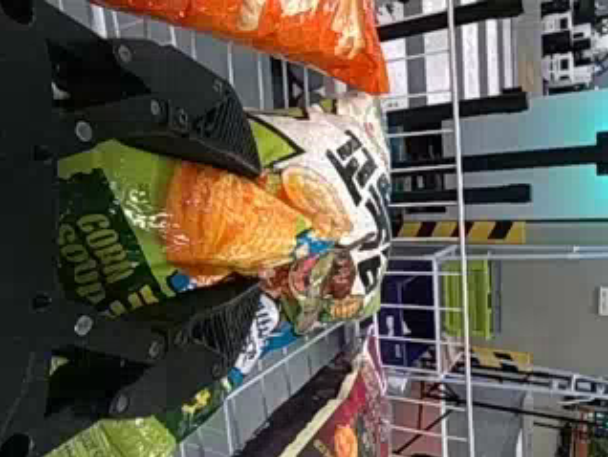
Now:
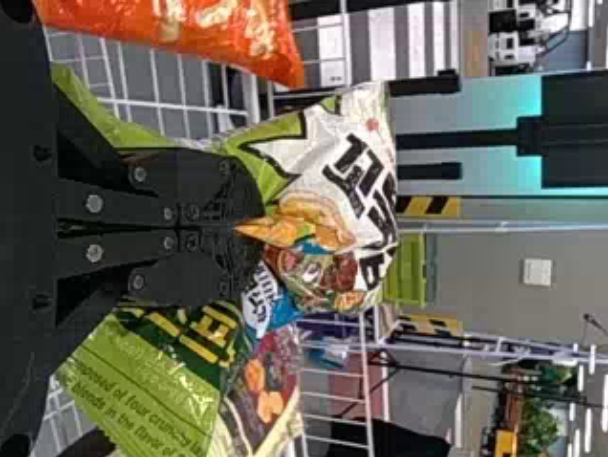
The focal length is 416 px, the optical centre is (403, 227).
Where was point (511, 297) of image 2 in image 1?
[585, 329]
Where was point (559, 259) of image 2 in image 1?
out of view
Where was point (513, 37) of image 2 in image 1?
[568, 58]
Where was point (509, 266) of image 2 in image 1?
[581, 296]
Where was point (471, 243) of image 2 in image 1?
[538, 271]
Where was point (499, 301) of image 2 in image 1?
[571, 333]
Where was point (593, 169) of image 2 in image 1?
out of view
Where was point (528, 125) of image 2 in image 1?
out of view
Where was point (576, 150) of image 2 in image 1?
out of view
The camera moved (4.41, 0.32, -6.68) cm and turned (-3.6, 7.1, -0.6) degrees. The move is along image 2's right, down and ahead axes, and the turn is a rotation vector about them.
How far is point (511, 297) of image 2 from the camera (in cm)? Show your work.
Same point in image 1: (585, 329)
Lens distortion: small
Corrected for the turn = (585, 329) rotated by (3.6, -7.1, 0.6) degrees = (524, 299)
Disparity in x = 524 - 511 = 13 px
Pixels from centre = 524 - 403 = 121 px
Depth = (focal length · move right - pixels from centre · move ahead) / disparity = (416 · 4.41 - 121 · (-6.68)) / 13 = (1834.56 - (-808.28)) / 13 = 2642.84 / 13 = 203.3 cm
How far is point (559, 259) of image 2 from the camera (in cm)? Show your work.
Same point in image 1: out of view, so can't triangulate
Estimated depth ≈ 194.7 cm
